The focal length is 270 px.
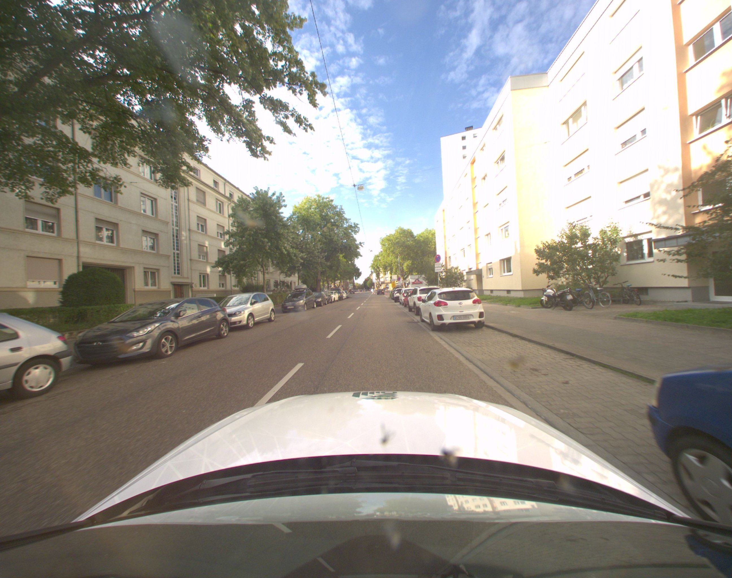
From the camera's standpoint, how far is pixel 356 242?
166 ft

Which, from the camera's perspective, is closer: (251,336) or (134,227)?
(251,336)

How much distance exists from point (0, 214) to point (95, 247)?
4.70 meters

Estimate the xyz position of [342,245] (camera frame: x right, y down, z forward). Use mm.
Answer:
(-5130, -7276, 48809)

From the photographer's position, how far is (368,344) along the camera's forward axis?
733 cm

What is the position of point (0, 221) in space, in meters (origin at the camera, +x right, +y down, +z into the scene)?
(-18.41, -3.24, 13.61)

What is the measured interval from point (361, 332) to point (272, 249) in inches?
664

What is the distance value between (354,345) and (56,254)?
20.1 meters

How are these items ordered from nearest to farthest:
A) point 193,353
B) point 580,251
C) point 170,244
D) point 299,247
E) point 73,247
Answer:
point 193,353 < point 580,251 < point 73,247 < point 170,244 < point 299,247

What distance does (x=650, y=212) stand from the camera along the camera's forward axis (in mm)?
12167

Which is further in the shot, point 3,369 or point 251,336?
point 251,336

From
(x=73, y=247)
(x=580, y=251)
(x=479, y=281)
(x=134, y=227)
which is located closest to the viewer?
(x=580, y=251)

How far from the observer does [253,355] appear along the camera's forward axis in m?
6.31

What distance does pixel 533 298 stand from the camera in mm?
16873

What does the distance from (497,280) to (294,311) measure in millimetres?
17437

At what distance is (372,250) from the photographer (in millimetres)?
52631

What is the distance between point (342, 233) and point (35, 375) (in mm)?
40966

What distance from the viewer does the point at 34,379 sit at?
4.29 m

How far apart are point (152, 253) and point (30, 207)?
794 cm

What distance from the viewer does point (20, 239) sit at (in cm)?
1434

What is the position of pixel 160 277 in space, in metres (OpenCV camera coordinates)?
(-18.09, -0.83, 23.57)

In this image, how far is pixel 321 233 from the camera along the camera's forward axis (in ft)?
147
